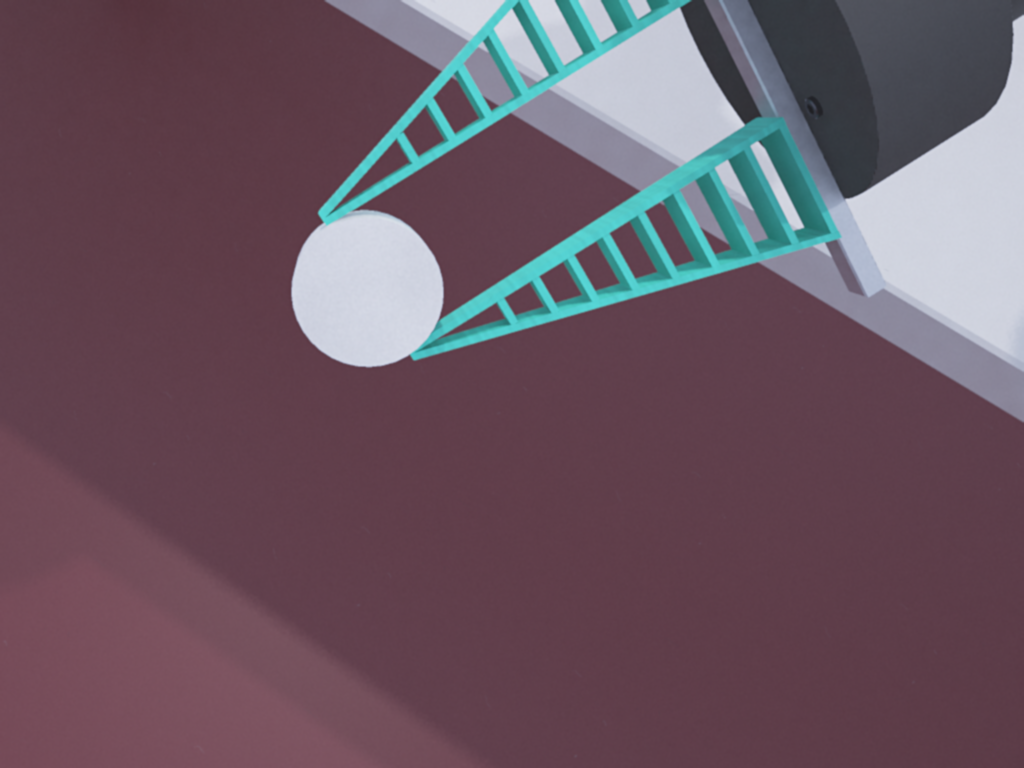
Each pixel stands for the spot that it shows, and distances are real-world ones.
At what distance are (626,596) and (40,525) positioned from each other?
0.532 meters

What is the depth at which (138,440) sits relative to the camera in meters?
0.987

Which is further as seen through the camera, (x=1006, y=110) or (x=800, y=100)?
(x=1006, y=110)

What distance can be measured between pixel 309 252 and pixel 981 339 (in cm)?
28.1

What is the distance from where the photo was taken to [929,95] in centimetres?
21.3

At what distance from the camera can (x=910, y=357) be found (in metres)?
1.135

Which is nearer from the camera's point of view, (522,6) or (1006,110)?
(522,6)

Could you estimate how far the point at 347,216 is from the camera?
0.766 ft

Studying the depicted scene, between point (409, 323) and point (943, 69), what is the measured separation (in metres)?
0.120

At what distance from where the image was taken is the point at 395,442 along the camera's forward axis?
3.344 feet

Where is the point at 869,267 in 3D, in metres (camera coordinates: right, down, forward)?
(0.085, -0.028, 0.252)

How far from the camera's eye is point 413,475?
1007 mm

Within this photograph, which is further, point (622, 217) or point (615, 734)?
point (615, 734)

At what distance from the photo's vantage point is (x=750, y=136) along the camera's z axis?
0.238 metres

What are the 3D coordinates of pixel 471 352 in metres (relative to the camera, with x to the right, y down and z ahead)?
(-0.041, -0.032, 1.070)

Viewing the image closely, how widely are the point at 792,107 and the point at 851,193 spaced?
0.024 meters

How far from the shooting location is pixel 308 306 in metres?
0.227
